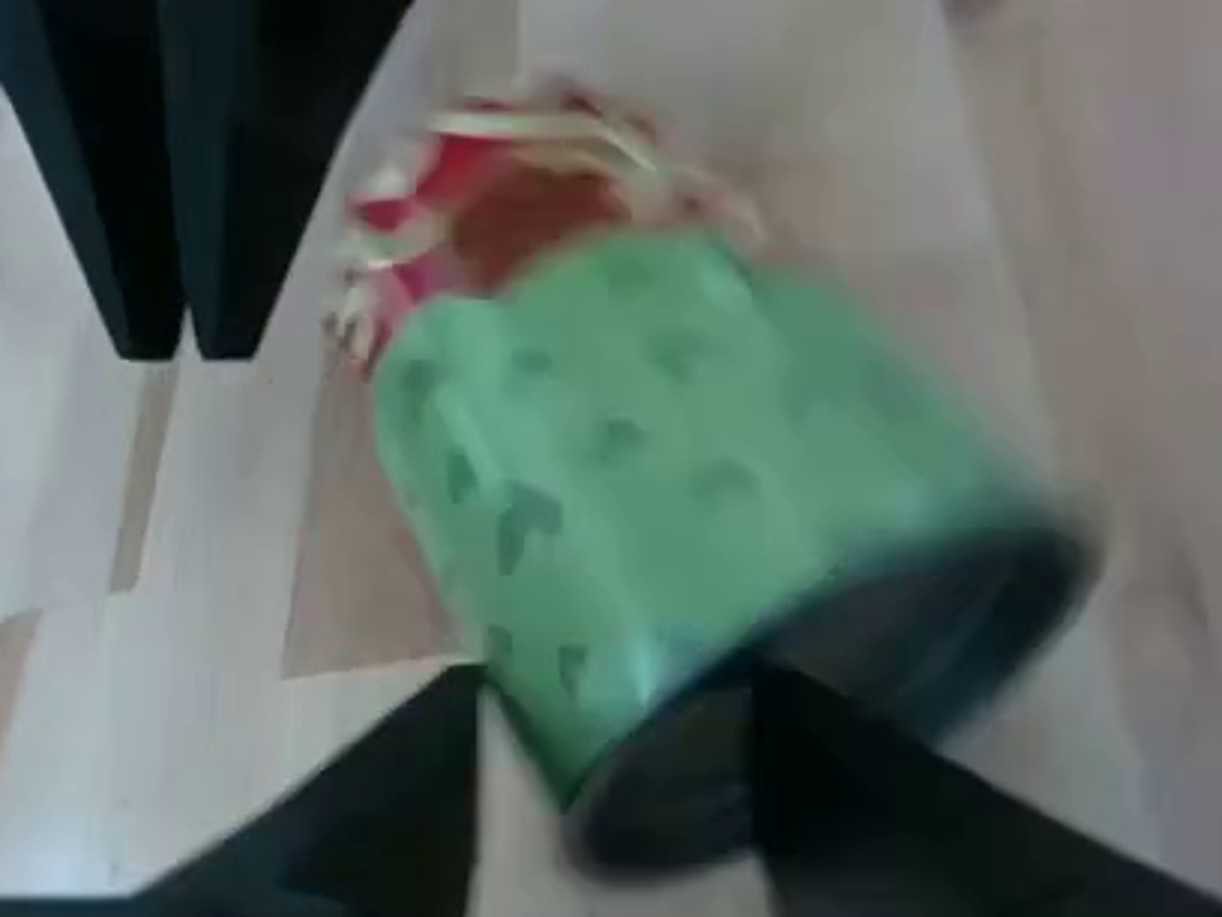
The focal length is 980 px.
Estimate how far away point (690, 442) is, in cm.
9.3
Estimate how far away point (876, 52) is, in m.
0.192
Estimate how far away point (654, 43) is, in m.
0.222
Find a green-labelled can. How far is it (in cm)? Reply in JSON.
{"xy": [708, 498], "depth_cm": 9.0}
